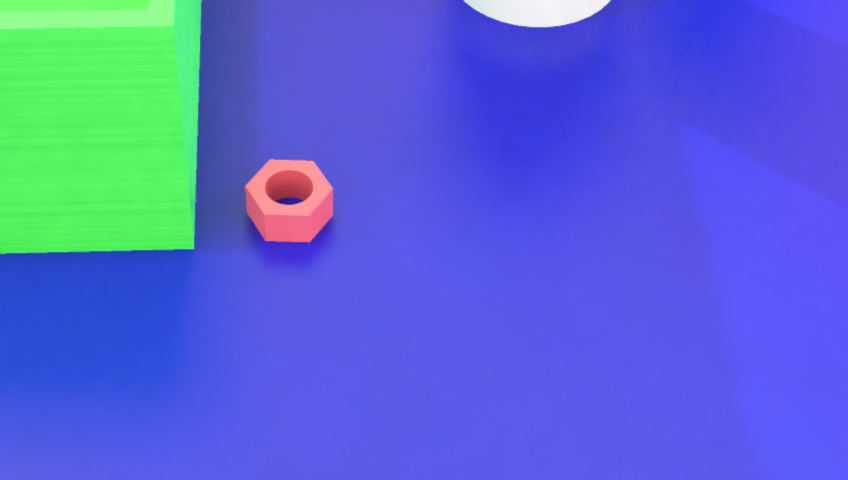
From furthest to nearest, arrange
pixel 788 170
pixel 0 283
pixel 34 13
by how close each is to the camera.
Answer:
pixel 788 170, pixel 0 283, pixel 34 13

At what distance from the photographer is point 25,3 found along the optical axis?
54.1 cm

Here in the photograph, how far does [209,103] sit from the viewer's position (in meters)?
0.52

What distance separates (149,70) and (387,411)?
0.319 ft

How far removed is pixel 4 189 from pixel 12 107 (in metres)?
0.03

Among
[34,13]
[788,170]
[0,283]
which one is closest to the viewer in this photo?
[34,13]

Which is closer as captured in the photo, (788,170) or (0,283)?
(0,283)

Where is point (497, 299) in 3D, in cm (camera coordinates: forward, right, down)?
(47.7, 1.8, 1.5)

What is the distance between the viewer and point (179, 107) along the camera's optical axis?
1.470 ft

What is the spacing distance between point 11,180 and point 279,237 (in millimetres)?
69

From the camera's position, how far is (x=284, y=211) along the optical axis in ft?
1.58

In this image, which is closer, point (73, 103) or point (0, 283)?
point (73, 103)

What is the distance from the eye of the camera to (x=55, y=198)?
0.47 metres

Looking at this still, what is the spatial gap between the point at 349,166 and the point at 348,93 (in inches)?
1.10

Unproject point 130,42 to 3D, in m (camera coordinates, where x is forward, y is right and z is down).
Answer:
(0.432, -0.066, -0.045)

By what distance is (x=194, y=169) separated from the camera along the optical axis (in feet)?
1.63

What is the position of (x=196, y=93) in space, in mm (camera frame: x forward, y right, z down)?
(513, -61, -39)

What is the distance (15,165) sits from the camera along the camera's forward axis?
0.46m

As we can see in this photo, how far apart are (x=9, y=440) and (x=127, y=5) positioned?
0.15m

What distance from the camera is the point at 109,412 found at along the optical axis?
1.476ft

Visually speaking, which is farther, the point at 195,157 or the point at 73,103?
the point at 195,157

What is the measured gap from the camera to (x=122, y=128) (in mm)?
452

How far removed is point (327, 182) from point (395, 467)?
8.3 cm
